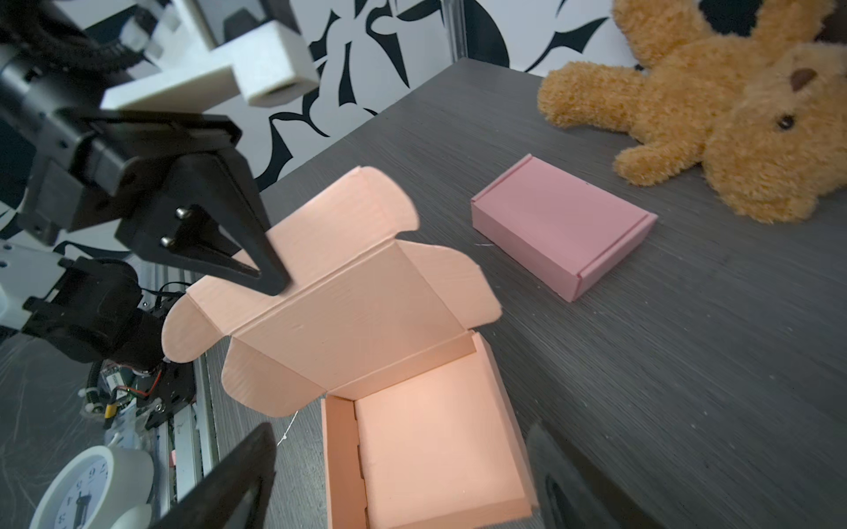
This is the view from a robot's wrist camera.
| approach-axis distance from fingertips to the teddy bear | 25.8 cm |
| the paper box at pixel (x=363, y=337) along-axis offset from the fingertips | 10.8 cm |
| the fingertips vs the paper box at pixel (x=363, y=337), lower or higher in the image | lower |
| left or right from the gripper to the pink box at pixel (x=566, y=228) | right |
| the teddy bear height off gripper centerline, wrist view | 9.0 cm up |
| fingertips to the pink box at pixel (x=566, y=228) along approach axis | 22.5 cm |
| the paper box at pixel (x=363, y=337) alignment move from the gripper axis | 2.8 cm left, 5.1 cm down |
